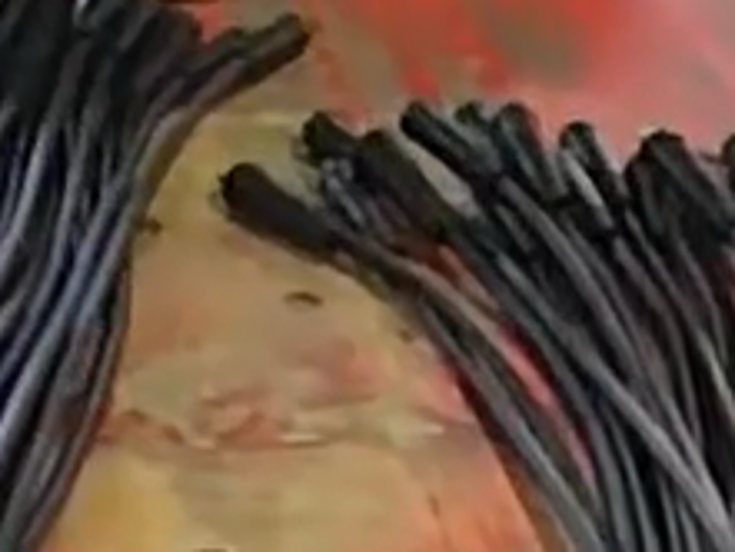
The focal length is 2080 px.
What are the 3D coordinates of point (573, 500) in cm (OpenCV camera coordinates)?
(7.8, 8.5, 80.1)

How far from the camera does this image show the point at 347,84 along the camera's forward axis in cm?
110.7

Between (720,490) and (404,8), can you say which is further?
(404,8)

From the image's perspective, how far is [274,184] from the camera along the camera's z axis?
3.300 feet

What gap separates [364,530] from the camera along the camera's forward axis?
0.784 meters

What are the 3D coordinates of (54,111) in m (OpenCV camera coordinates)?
(-0.161, -0.085, 1.068)

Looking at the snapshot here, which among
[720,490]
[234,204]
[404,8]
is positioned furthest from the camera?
[404,8]

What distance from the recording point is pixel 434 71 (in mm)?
1172

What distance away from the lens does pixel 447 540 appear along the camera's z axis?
0.782 metres

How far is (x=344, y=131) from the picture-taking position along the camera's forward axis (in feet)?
3.424

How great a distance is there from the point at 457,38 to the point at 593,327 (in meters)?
0.319

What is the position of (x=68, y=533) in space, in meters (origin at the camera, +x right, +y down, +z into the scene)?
(-0.110, 0.094, 0.772)

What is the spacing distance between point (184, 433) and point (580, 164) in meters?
0.294

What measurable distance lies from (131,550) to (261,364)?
13.6 cm

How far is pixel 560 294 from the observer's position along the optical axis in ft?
3.059

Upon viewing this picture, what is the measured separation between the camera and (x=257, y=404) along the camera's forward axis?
849 millimetres

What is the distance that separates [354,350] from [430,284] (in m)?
0.065

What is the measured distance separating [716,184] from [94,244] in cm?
30.2

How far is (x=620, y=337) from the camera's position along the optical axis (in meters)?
0.899

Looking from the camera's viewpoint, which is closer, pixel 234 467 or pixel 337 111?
pixel 234 467

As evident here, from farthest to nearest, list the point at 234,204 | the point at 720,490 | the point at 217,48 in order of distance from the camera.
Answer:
the point at 217,48 → the point at 234,204 → the point at 720,490

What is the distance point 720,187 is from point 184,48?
0.309 m

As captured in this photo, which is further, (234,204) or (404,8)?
(404,8)
